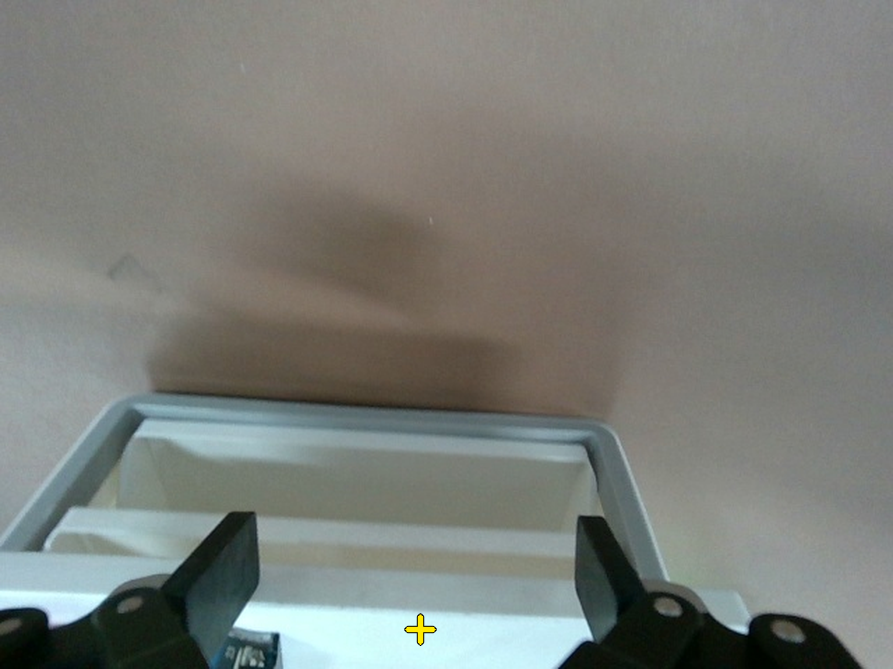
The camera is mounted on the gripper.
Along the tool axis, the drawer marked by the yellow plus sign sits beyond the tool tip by 1.8 centimeters.
